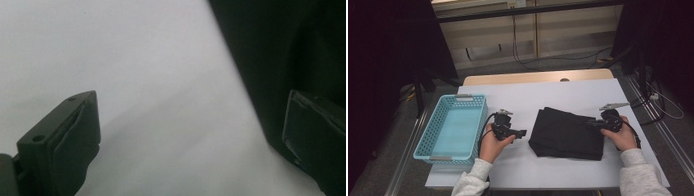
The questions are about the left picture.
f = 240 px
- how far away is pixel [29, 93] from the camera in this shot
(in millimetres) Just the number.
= 120
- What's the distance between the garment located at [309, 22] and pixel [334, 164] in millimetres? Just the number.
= 148
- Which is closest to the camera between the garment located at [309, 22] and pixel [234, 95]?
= pixel [234, 95]
